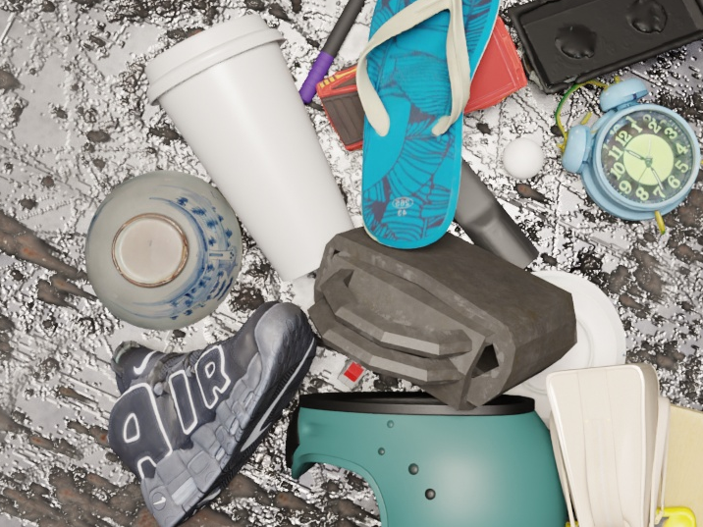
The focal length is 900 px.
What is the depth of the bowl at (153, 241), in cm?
82.8
